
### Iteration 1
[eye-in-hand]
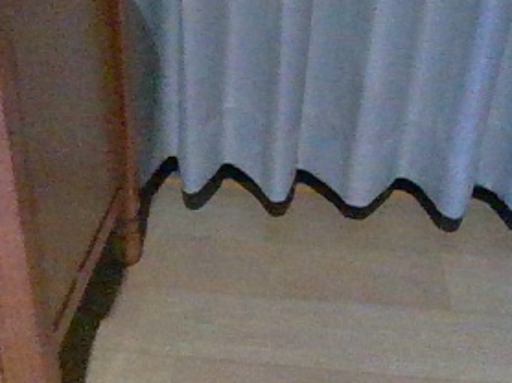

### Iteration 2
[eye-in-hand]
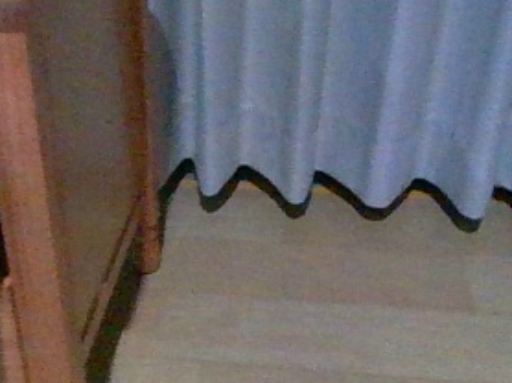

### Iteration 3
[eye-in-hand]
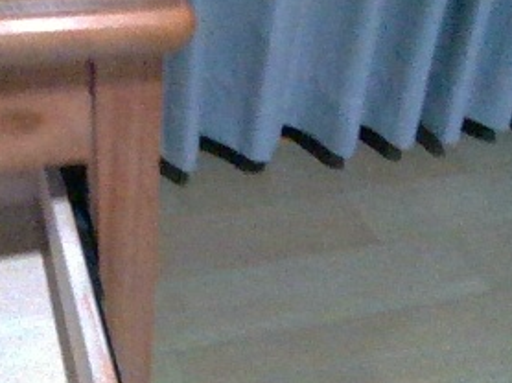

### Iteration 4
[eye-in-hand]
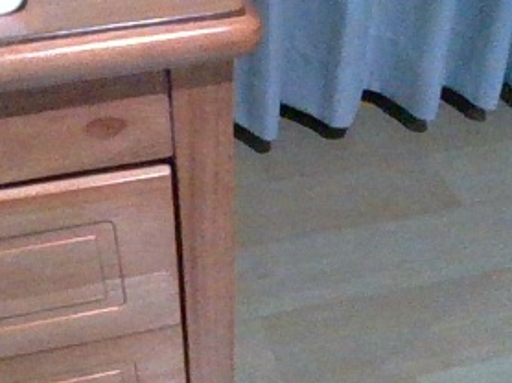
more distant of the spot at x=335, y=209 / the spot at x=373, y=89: The spot at x=373, y=89
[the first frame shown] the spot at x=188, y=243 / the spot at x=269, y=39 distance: 0.31m
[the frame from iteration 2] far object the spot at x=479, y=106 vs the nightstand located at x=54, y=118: The spot at x=479, y=106
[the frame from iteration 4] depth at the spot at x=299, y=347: 0.85m
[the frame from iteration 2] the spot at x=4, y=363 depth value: 0.59m
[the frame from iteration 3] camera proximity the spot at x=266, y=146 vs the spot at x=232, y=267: The spot at x=232, y=267
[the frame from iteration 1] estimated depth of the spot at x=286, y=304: 0.95m
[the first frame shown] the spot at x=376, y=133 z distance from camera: 1.05m
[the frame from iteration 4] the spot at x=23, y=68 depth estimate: 0.37m
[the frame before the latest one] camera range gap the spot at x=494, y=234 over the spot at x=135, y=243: 0.64m
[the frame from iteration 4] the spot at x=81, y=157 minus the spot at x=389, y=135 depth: -0.73m
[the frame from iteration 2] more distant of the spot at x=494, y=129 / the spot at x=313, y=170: The spot at x=313, y=170
